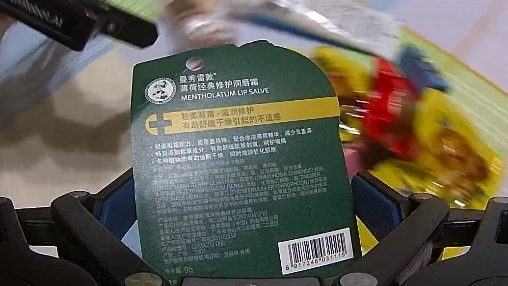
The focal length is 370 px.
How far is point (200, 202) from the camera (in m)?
0.11
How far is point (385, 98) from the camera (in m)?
0.20
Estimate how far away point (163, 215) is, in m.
0.10
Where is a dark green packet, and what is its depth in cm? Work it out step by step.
Location: (241, 183)
Edge pixels: (134, 178), (343, 153)
Span in the image = sqrt((343 - 134)^2 + (178 - 153)^2) = 210 px
True span ≈ 6.6 cm
Depth = focal length * true span / span in the image = 370 * 6.6 / 210 = 11.6 cm
